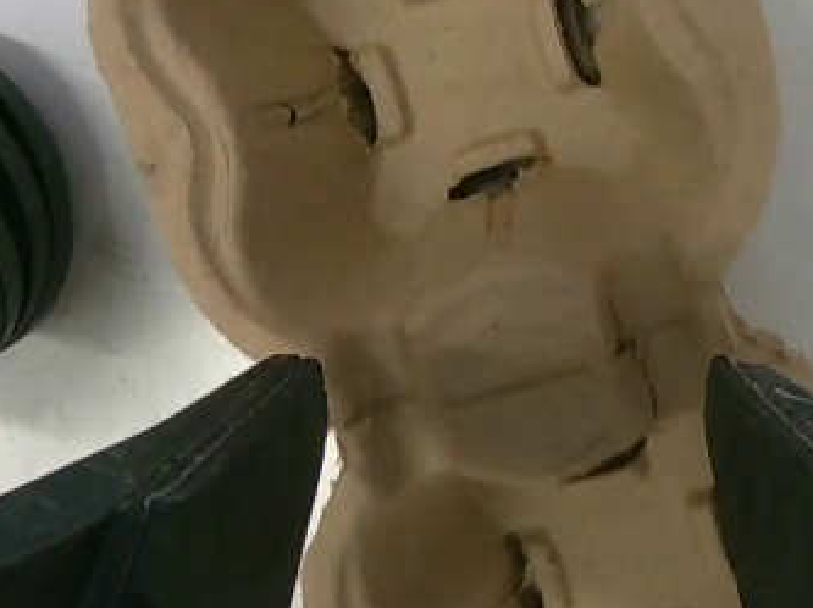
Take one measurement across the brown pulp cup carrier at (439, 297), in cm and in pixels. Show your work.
True span ≈ 8.8 cm
Opposite edges: (247, 352), (761, 205)
Span in pixels = sqrt((761 - 247)^2 + (352 - 205)^2) = 535 px
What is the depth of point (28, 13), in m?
0.25
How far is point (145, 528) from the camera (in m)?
0.08
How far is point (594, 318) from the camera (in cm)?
15.5
